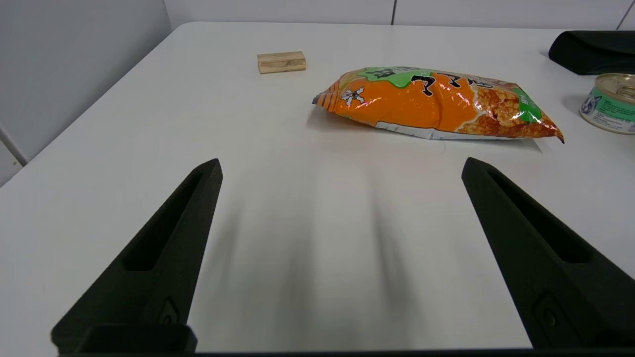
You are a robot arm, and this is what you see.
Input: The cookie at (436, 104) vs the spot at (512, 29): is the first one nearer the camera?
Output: Yep
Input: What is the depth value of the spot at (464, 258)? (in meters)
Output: About 0.207 m
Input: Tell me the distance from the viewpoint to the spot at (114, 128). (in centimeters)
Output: About 32.0 cm
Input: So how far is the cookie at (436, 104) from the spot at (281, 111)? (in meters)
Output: About 0.158 m
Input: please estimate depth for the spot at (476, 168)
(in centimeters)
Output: About 11.4 cm
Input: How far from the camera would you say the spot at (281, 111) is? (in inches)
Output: About 13.6 in
